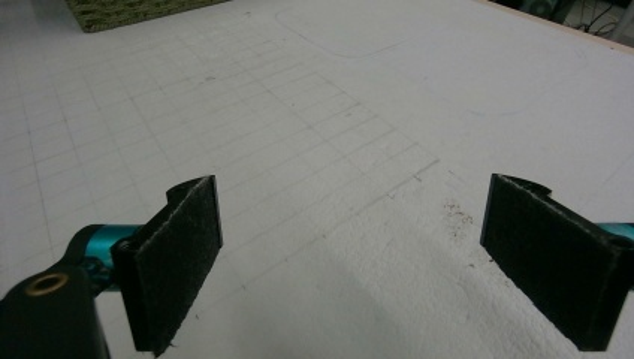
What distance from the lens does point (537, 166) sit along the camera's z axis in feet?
0.679

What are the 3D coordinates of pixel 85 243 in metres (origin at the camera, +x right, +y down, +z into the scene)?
(-0.052, 0.014, 0.072)

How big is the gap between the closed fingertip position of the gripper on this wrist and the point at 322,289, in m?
0.061

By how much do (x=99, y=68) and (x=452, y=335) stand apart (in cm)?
35.0

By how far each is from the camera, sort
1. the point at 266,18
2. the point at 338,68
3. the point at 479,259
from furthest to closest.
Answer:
the point at 266,18 > the point at 338,68 > the point at 479,259

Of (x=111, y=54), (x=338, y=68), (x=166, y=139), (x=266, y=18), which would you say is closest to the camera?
(x=166, y=139)

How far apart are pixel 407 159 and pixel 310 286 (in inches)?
4.20

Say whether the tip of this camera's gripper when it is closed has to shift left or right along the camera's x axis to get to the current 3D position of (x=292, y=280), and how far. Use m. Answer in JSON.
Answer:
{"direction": "left", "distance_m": 0.020}

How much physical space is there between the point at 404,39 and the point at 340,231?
0.803 feet

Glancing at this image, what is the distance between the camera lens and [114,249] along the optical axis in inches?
2.41

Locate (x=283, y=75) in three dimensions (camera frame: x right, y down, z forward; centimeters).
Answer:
(-2.9, -9.1, 28.6)

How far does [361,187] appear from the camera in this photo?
19.6 cm

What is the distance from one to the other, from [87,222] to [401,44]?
11.96 inches

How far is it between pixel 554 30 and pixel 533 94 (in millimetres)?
142

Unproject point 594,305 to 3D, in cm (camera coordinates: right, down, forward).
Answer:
(5.5, 2.5, 6.4)

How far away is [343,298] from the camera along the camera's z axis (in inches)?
5.92

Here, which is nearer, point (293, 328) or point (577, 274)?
point (577, 274)

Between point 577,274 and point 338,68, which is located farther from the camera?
point 338,68

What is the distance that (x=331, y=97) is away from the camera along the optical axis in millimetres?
261

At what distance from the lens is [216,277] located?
0.519 ft

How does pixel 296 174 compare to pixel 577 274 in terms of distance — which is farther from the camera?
pixel 296 174

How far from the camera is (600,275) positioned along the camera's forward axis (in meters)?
0.062

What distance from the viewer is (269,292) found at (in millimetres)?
153

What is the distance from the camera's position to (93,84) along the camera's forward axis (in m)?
0.280

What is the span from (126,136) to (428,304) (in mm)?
223

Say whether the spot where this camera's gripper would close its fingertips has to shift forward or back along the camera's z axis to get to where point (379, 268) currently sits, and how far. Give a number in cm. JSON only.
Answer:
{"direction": "forward", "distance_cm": 4.8}

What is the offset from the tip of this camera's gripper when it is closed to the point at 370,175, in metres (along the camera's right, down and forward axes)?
(0.024, -0.009, 0.090)
